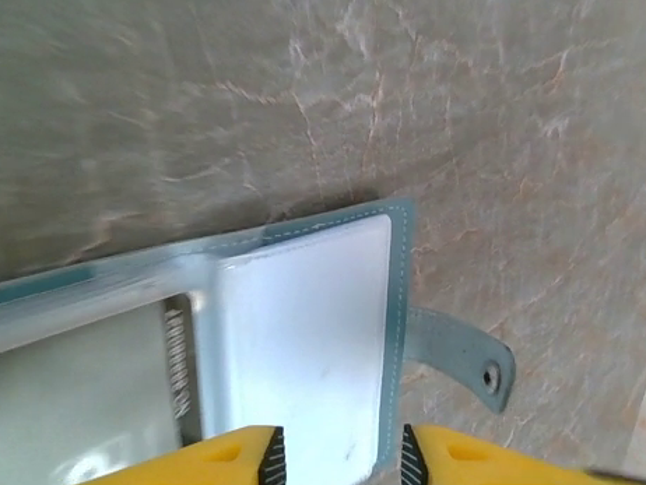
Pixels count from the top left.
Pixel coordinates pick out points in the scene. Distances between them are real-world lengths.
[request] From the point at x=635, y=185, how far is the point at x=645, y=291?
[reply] ~12.8 centimeters
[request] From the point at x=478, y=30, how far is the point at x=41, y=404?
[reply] ~17.5 centimeters
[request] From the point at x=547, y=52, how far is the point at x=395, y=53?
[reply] ~10.1 centimeters
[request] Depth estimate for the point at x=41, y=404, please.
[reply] ~10.7 centimeters
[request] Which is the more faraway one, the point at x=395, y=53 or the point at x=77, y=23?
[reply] the point at x=395, y=53
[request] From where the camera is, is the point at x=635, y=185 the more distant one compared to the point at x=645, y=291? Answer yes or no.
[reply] no
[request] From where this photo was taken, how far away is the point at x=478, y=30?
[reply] ~19.2 centimeters
